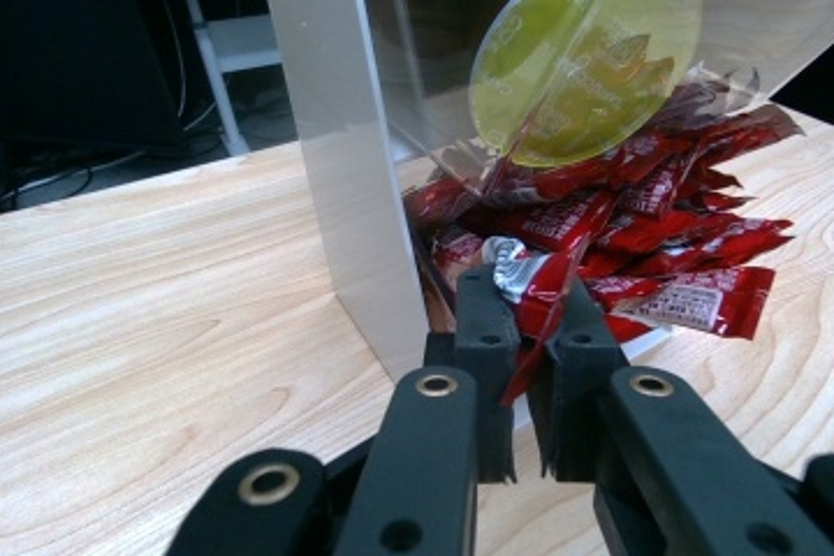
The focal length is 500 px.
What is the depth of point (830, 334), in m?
0.267
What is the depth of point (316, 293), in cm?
28.5
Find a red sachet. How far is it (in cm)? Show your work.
Location: (557, 225)
Edges: (482, 234), (608, 214)
Apparent size = √((608 − 482)² + (234 − 214)²) = 128 px
Real size ≈ 3.9 cm
Depth = focal length × real size / apparent size = 500 × 3.9 / 128 = 15.2 cm
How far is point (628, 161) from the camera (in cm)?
14.3
